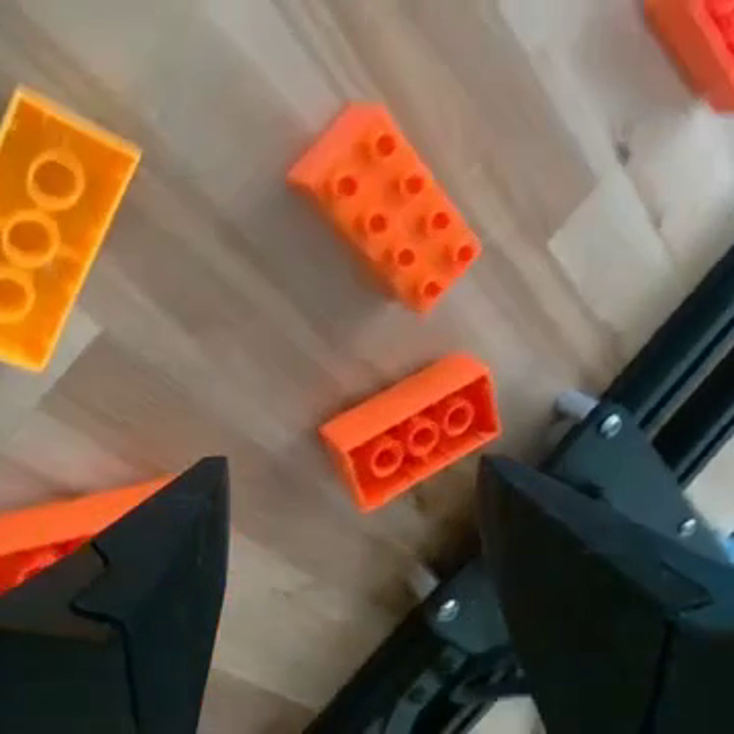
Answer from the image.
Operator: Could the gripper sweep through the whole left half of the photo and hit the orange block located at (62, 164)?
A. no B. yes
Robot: B
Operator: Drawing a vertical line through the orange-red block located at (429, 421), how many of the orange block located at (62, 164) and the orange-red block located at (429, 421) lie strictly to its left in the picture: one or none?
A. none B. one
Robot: B
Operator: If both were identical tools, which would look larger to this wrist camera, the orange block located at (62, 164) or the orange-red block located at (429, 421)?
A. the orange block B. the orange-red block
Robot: A
